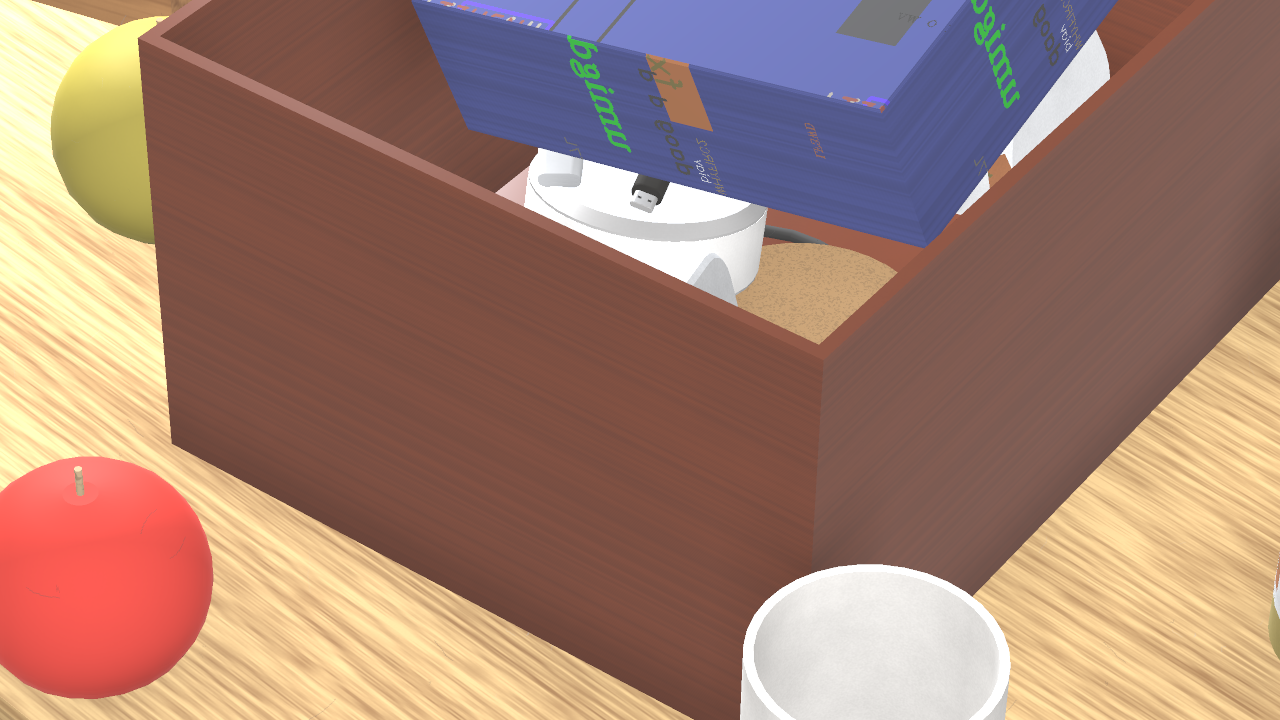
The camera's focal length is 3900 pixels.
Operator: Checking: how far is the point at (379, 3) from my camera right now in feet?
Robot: 4.3 feet
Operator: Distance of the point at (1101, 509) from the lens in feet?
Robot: 4.3 feet
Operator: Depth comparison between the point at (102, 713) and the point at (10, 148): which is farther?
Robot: the point at (10, 148)
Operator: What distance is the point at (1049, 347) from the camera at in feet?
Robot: 4.1 feet
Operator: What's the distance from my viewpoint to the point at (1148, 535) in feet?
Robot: 4.3 feet
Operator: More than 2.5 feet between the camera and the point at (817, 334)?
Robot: yes
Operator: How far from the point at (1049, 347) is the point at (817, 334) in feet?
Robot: 0.4 feet
